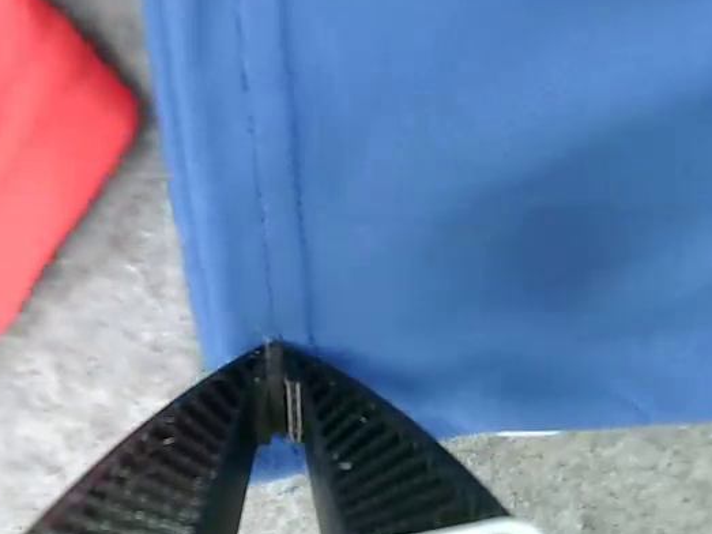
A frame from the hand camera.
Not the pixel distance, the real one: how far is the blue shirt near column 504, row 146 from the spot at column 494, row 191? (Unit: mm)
8 mm.
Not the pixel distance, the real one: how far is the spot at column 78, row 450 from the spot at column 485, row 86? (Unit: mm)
123 mm.
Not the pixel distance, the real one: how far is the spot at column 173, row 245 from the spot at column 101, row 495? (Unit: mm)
56 mm.
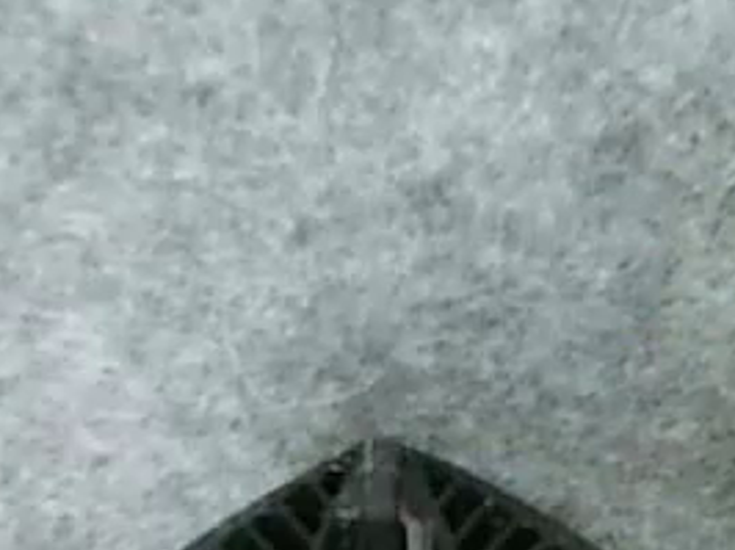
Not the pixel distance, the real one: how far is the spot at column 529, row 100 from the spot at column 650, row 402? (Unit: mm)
40 mm.
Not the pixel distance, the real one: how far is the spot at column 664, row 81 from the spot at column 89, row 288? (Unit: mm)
71 mm.
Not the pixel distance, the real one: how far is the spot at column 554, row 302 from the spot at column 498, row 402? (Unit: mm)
14 mm.
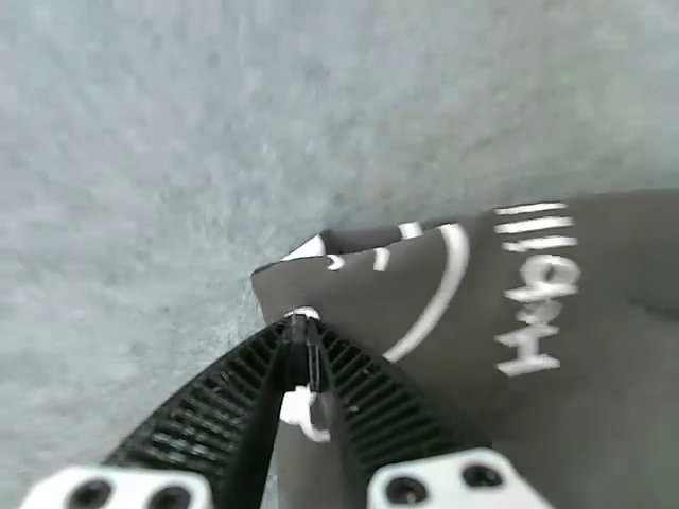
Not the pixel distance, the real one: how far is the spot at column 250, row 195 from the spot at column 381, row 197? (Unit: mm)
49 mm.
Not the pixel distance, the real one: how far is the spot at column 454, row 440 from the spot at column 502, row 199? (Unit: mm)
129 mm.
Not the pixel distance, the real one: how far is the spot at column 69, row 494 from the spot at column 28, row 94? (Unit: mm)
149 mm.
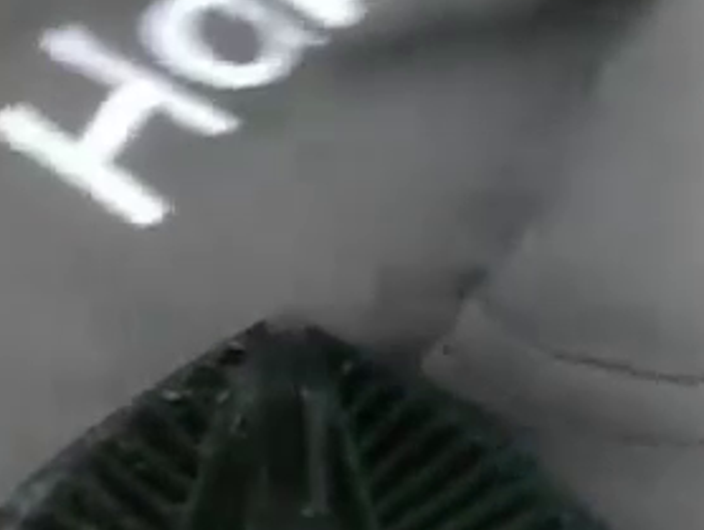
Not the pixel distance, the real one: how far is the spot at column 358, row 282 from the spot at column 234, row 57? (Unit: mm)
31 mm.
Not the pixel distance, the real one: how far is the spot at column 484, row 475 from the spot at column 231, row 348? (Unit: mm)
37 mm.
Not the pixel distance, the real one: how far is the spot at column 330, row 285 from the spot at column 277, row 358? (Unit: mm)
12 mm.
